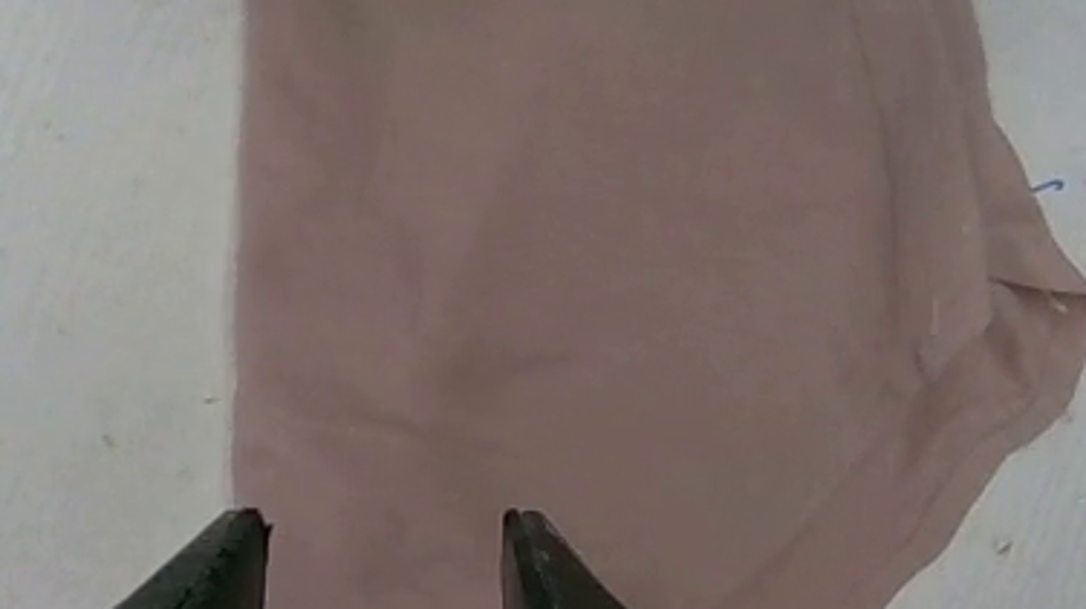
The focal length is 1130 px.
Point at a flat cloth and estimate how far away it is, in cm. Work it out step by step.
Location: (579, 220)
Endpoints: (238, 242), (1055, 242)
Size in the image = 1055 - 238 = 817 px
Actual size: about 18.1 cm
Depth = focal length * actual size / size in the image = 1130 * 18.1 / 817 = 25.0 cm
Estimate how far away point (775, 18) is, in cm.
25.0
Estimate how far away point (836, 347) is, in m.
0.246
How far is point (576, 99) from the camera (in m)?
0.250
